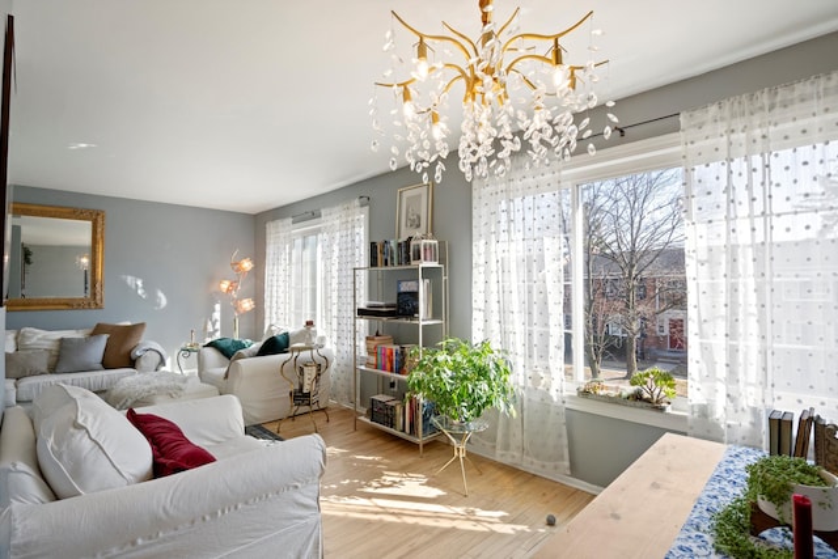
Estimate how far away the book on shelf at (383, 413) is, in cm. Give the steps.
Opposite edges: (383, 394), (383, 425)
Actual size ≈ 28.3 cm
Size in the image = 425 - 394 = 31 px
Focal length ≈ 410 px
Depth = focal length * actual size / size in the image = 410 * 28.3 / 31 = 374.3 cm
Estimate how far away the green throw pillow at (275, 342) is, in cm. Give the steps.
Opposite edges: (258, 350), (290, 344)
Actual size ≈ 35.5 cm
Size in the image = sqrt((290 - 258)^2 + (350 - 344)^2) = 33 px
Depth = focal length * actual size / size in the image = 410 * 35.5 / 33 = 441.1 cm
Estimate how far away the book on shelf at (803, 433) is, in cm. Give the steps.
Opposite edges: (808, 408), (800, 458)
Actual size ≈ 16.9 cm
Size in the image = sqrt((808 - 800)^2 + (458 - 408)^2) = 51 px
Depth = focal length * actual size / size in the image = 410 * 16.9 / 51 = 135.9 cm
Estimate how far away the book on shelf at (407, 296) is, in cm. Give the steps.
Opposite edges: (407, 279), (407, 316)
Actual size ≈ 32.5 cm
Size in the image = 316 - 279 = 37 px
Depth = focal length * actual size / size in the image = 410 * 32.5 / 37 = 360.1 cm
